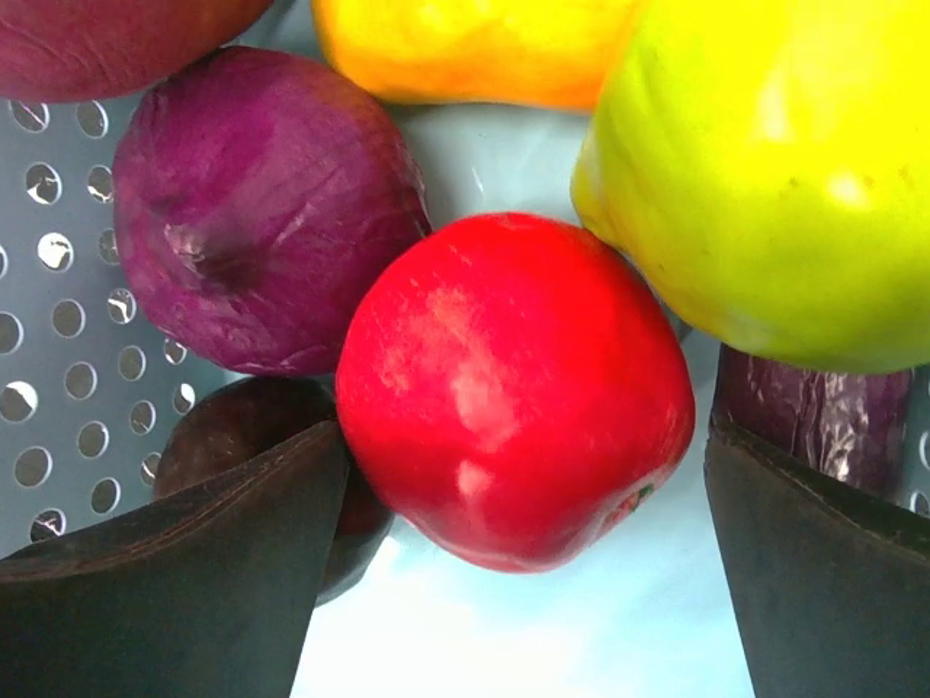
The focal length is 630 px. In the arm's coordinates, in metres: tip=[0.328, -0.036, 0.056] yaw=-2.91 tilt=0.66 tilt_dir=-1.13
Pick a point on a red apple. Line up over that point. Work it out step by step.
Red apple: pixel (515, 391)
Spot straight below the gripper: (523, 436)
Error right in the picture ≈ 0.004 m
Error up in the picture ≈ 0.022 m
Picture right, in the arm's axes = (cos(yaw), sin(yaw)) = (cos(-2.91), sin(-2.91)) = (-0.973, -0.230)
Picture up, in the arm's axes = (-sin(yaw), cos(yaw)) = (0.230, -0.973)
Move = error right × picture right + error up × picture up = 0.004 × (-0.973, -0.230) + 0.022 × (0.230, -0.973) = (0.001, -0.022) m
Target = tip + move = (0.328, -0.036) + (0.001, -0.022) = (0.329, -0.058) m
Distance to move = √(0.001² + (-0.022)²) = 0.022 m
Lined up to begin with (within 0.02 m)? 0.022 ≥ 0.02, so no
